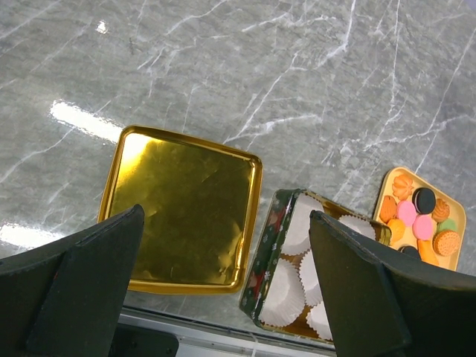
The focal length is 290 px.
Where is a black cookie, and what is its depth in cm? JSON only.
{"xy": [424, 200], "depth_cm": 49.7}
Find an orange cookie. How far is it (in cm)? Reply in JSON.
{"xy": [447, 242], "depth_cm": 51.0}
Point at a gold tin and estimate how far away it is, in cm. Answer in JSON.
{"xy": [195, 186], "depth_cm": 35.2}
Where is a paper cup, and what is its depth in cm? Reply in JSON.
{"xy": [283, 305], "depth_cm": 37.5}
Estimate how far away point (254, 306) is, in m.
0.336
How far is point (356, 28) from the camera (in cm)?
46.7
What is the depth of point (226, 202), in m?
0.366
